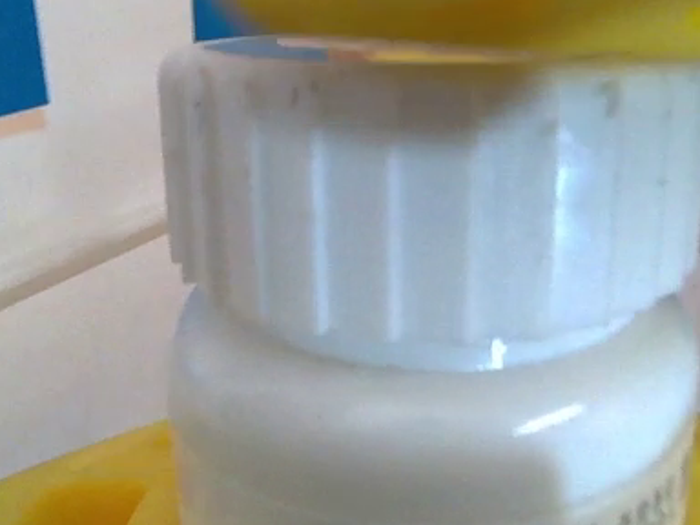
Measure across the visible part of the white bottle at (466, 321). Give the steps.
Physical size ≈ 4.2 cm
Edges: (183, 321), (689, 321)
Size in the image = 689 - 183 = 506 px
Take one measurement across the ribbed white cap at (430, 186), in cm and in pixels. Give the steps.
Physical size ≈ 1.9 cm
Edges: (420, 345), (438, 65)
Size in the image = sqrt((438 - 420)^2 + (345 - 65)^2) = 281 px
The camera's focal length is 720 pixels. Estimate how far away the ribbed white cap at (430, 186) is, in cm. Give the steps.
Depth = focal length * physical size / size in the image = 720 * 1.9 / 281 = 4.9 cm
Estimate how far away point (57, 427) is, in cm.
39.9
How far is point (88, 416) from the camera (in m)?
0.41
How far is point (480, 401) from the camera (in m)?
0.05
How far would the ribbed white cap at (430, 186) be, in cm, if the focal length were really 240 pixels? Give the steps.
Depth = focal length * physical size / size in the image = 240 * 1.9 / 281 = 1.6 cm
